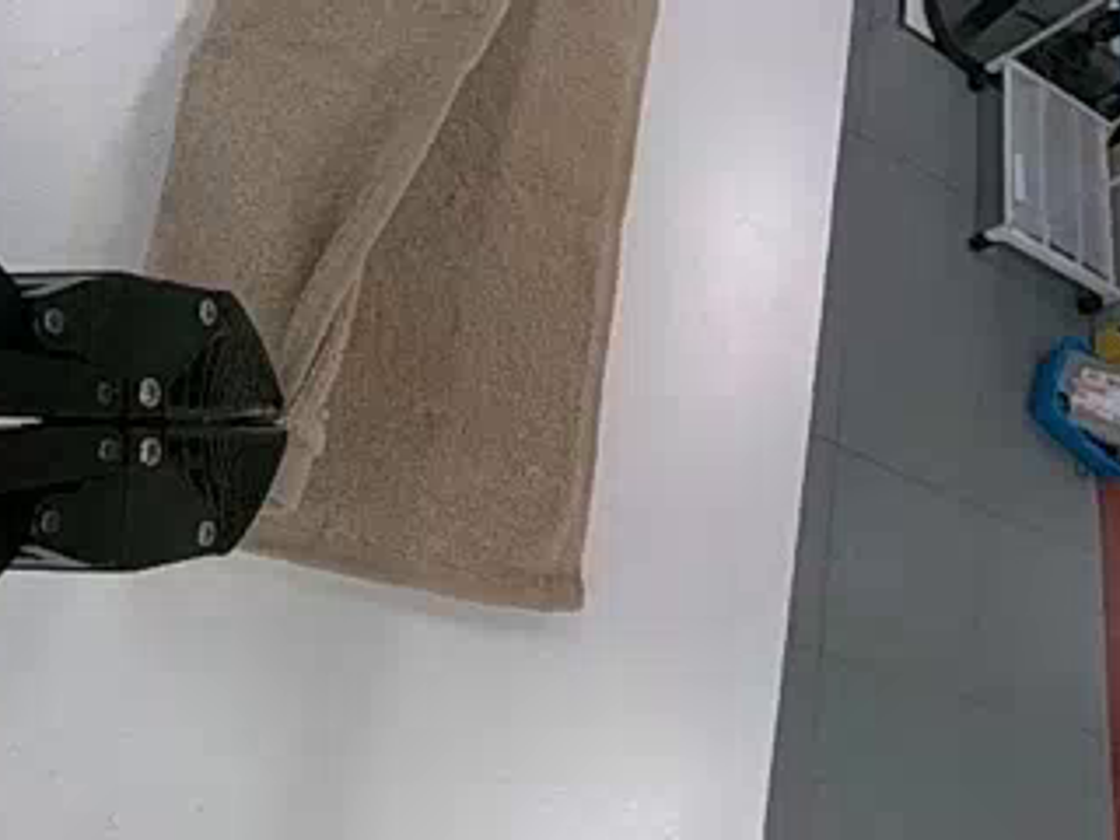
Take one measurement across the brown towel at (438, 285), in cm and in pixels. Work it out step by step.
Real size ≈ 19.8 cm
Opposite edges: (156, 249), (611, 307)
Size in the image = √((611 - 156)² + (307 - 249)²) = 459 px
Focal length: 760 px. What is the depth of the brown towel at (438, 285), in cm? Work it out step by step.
Depth = focal length · real size / size in the image = 760 · 19.8 / 459 = 32.8 cm
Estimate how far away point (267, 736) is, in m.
0.269
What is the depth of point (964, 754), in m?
1.408
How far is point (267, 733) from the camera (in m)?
0.270
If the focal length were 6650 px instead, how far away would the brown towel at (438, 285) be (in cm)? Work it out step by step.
Depth = focal length · real size / size in the image = 6650 · 19.8 / 459 = 286.9 cm
